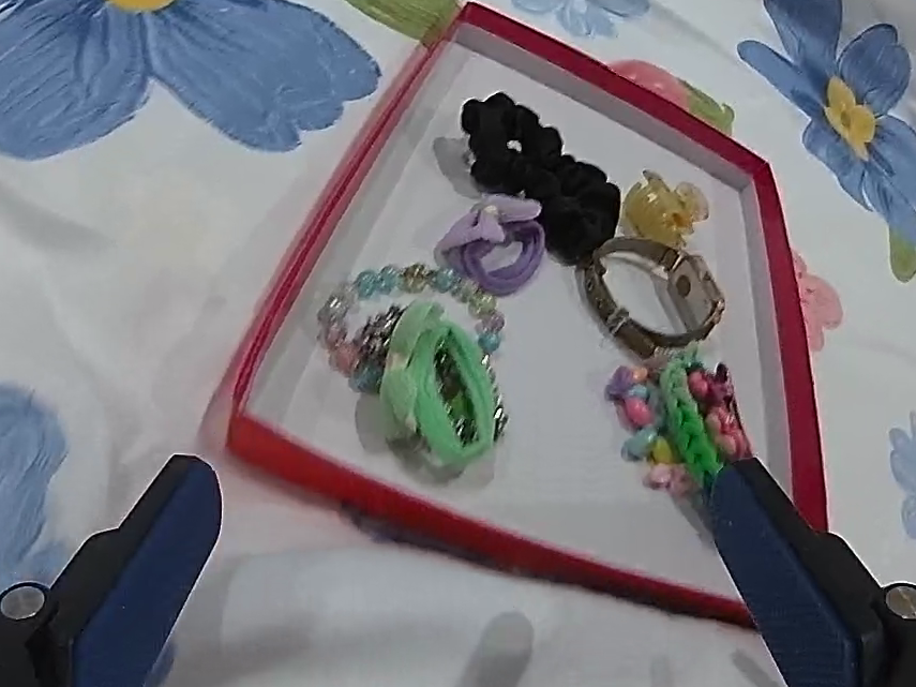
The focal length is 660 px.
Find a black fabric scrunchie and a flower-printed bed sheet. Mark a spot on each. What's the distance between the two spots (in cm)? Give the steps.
Black fabric scrunchie: pixel (516, 151), depth ~ 29.3 cm
Flower-printed bed sheet: pixel (4, 93), depth ~ 19.7 cm
Difference in the image plane ~ 19.6 cm
Depth difference = 29.3 - 19.7 = 9.6 cm
Distance = sqrt(difference in the image plane**2 + depth difference**2) = sqrt(19.6**2 + 9.6**2) = 21.8 cm
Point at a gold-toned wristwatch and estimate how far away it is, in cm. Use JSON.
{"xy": [701, 301], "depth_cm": 28.4}
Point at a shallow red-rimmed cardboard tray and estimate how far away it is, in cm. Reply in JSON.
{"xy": [552, 505], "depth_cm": 21.1}
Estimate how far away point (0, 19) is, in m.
0.21
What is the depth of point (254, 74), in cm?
26.2
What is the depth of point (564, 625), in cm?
15.4
